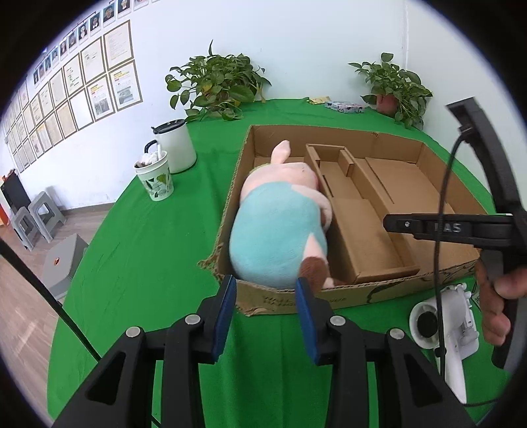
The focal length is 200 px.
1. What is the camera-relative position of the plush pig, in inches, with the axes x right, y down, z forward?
(0.4, 0.0, 6.0)
